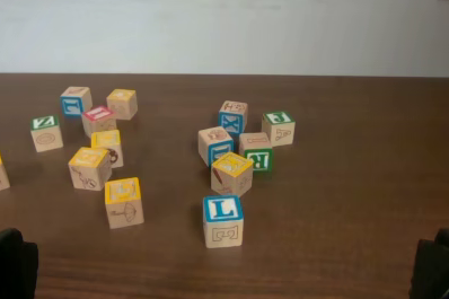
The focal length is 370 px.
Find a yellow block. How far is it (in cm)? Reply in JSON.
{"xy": [122, 187], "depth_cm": 33.2}
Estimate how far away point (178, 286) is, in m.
0.279
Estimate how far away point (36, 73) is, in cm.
65.0
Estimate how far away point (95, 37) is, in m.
0.615
